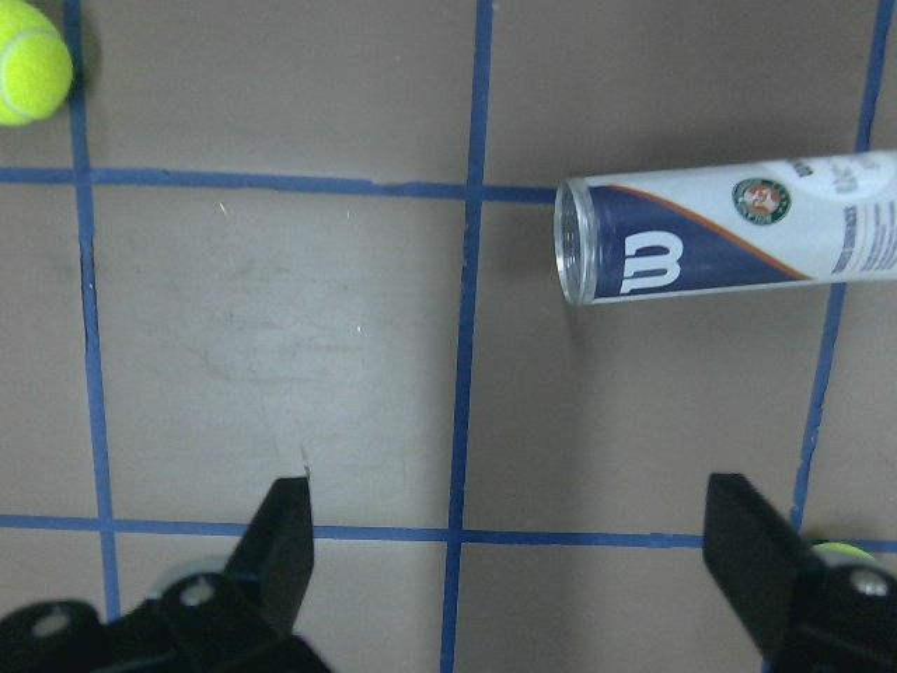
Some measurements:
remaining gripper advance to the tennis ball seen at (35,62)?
about 0.212 m
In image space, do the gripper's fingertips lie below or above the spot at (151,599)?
above
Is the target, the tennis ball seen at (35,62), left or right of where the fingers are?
left
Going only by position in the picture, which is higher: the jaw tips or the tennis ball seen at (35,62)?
the tennis ball seen at (35,62)
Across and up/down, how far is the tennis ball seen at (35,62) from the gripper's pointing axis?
0.240 m to the left, 0.140 m up
